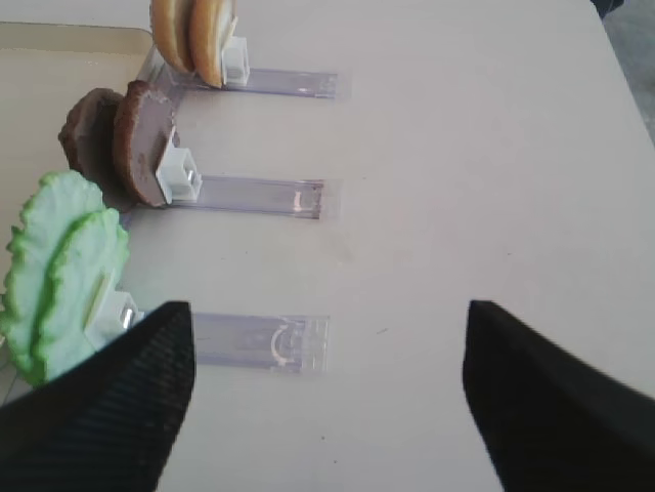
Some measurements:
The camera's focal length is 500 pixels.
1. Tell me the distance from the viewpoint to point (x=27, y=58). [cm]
Looks like 42.8 centimetres.
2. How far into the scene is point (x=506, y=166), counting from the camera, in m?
About 0.391 metres.
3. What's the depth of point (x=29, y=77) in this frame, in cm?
The camera is 41.3 centimetres from point (x=29, y=77).
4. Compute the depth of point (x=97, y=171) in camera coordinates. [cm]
Looks like 28.7 centimetres.
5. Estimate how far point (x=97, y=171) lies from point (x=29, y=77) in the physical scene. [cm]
19.4 centimetres
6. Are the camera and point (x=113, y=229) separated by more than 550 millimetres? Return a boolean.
False
